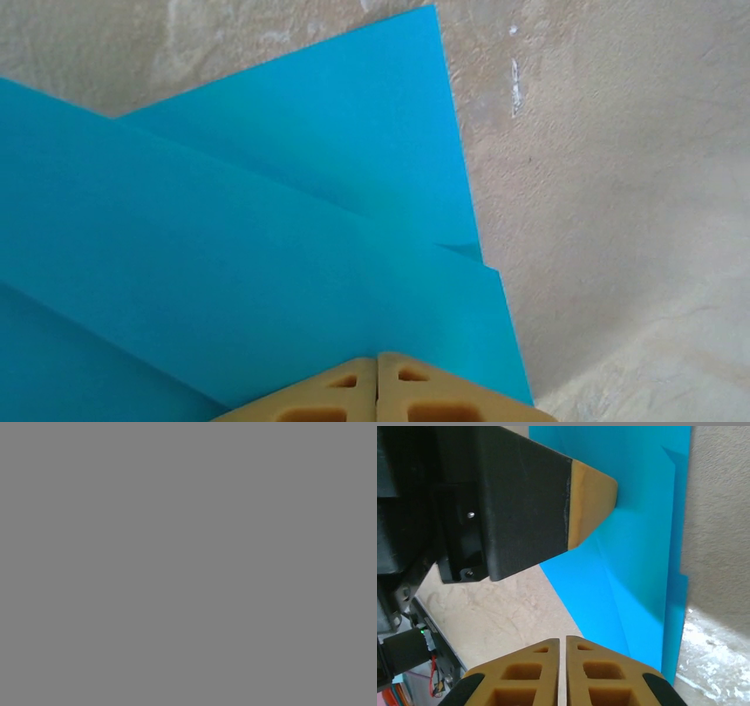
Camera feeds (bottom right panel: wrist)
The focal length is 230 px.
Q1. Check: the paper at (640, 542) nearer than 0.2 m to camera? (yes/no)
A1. Yes

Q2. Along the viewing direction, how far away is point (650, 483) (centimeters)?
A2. 10.5 cm

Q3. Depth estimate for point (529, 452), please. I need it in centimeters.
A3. 7.4 cm

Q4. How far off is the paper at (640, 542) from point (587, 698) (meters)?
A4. 0.081 m

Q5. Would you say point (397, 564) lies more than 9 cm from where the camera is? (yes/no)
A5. No

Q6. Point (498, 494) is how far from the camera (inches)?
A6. 3.0 in

